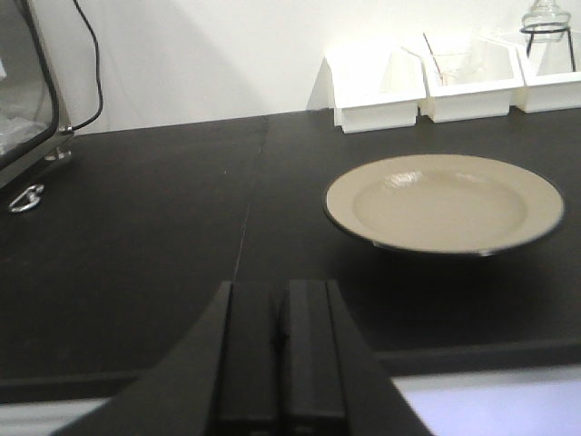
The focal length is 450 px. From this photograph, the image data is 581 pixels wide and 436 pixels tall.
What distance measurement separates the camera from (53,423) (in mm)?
390

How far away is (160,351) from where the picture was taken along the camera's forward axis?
37.0cm

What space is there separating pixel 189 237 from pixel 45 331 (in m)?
0.181

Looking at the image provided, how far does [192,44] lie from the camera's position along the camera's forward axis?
0.980m

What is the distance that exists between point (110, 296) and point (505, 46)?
29.93 inches

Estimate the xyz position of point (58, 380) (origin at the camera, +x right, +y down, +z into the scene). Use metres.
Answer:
(-0.173, 0.143, 0.358)

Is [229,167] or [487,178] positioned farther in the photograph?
[229,167]

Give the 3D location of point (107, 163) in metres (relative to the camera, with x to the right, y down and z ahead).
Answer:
(-0.322, -0.067, 0.850)

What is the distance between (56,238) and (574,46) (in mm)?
928

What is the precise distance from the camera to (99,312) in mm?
431

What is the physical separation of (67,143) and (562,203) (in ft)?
2.999

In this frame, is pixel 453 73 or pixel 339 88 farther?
pixel 453 73

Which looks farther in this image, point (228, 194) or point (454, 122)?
point (454, 122)

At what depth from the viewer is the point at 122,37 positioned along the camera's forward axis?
0.979 m

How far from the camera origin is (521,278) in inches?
15.60

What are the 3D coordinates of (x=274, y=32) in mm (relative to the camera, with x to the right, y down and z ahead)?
(-9, -356, 964)

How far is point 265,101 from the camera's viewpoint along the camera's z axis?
1.025m

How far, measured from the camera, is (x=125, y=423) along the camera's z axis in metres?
0.064

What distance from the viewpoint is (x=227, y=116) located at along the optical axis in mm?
1043

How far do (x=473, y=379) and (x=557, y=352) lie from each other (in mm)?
63

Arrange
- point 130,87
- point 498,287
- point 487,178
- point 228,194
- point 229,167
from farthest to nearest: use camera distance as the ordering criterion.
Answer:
point 130,87 → point 229,167 → point 228,194 → point 487,178 → point 498,287

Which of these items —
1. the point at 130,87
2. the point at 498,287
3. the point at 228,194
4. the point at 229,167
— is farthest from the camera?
the point at 130,87

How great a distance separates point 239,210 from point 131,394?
1.716ft
